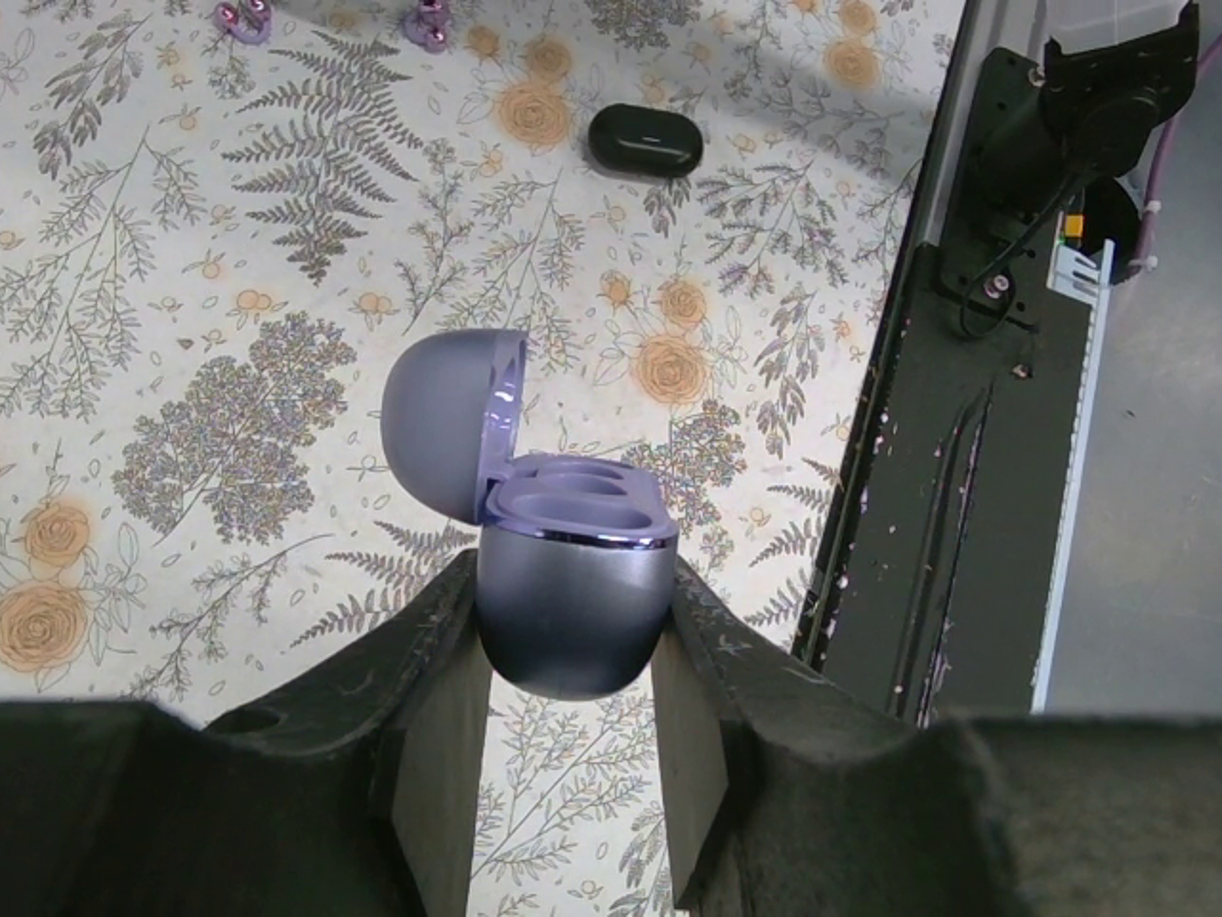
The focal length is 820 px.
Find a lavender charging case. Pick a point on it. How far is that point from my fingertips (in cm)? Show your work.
Where the fingertips would meet: at (570, 571), depth ≈ 14.9 cm
Lavender charging case: at (581, 533), depth ≈ 10.5 cm
Ahead = object depth − fingertip depth = 10.5 − 14.9 = -4.4 cm
Right of the fingertips ≈ 0.2 cm
Down from the fingertips ≈ -1.0 cm
Distance = √(ahead² + right² + down²) = √((-4.4)² + 0.2² + (-1.0)²) = 4.5 cm
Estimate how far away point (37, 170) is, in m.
0.412
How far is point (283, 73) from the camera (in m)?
0.453
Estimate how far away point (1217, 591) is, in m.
0.480
